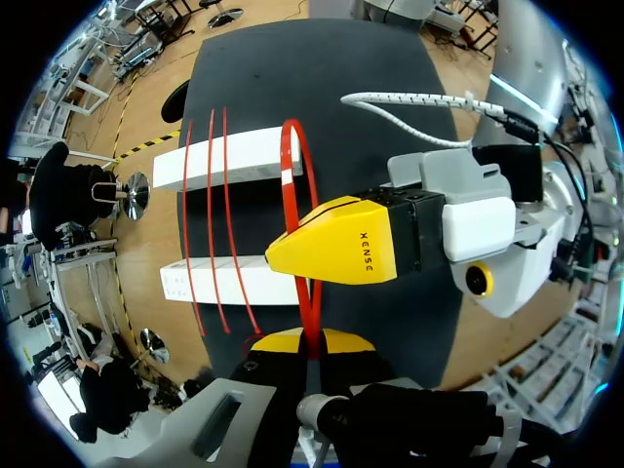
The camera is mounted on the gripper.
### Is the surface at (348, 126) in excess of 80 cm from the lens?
no

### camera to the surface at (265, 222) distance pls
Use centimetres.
41 cm

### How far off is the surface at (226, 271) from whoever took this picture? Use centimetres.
30 cm

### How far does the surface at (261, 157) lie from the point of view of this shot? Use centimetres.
29 cm

